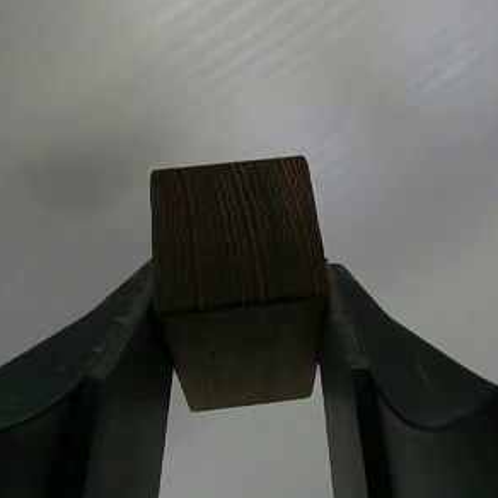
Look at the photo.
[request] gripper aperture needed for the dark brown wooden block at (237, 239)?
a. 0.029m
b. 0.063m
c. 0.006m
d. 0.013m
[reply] a
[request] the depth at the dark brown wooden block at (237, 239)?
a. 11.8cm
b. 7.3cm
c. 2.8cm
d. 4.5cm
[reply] a
